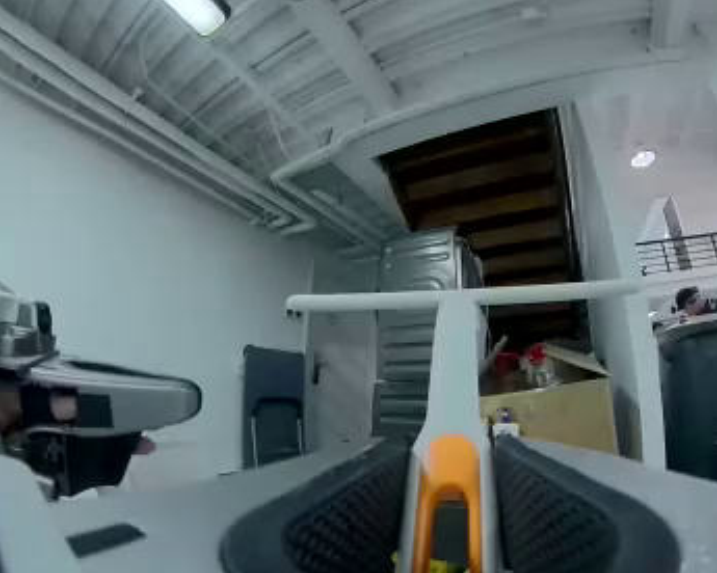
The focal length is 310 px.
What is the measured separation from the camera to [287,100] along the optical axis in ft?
6.714

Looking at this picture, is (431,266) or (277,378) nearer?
(431,266)

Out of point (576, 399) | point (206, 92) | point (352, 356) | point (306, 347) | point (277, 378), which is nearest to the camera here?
point (576, 399)

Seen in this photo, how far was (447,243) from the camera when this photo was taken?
1.652 meters

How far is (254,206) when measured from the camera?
9.729ft

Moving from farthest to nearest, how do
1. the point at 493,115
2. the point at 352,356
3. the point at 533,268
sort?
the point at 352,356 > the point at 533,268 > the point at 493,115

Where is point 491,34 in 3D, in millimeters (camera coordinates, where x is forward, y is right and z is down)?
(1341, 646, -1422)

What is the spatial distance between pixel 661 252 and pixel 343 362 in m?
5.876

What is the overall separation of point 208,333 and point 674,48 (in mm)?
3610

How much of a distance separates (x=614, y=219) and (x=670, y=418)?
3.295ft

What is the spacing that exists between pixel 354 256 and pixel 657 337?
328.2 centimetres

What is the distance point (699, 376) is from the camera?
790 mm

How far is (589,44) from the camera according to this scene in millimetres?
1130

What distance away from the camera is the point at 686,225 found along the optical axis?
3.628m

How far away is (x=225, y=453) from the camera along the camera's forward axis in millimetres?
2327

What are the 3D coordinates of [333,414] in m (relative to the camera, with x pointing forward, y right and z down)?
(3.300, -0.305, 1.358)

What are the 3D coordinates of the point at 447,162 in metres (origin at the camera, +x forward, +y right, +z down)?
(2.160, 0.629, -0.928)

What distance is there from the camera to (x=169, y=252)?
238.2 cm

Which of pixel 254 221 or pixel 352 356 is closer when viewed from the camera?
pixel 254 221

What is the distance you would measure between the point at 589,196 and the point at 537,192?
0.505 meters

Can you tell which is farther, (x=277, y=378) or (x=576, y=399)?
(x=277, y=378)

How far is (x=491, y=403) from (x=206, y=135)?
9.045ft

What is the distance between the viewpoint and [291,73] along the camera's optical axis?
1.830m
